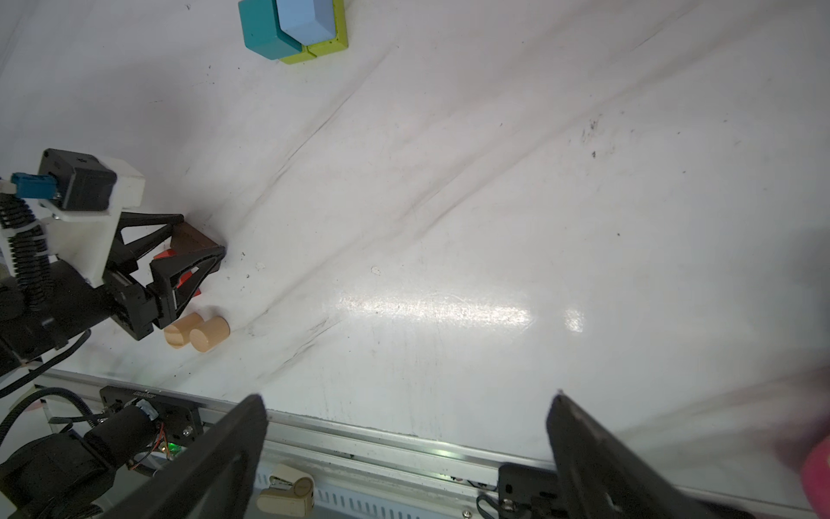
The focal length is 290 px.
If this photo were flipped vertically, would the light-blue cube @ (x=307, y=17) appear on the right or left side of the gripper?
left

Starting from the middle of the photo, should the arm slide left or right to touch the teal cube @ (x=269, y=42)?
left

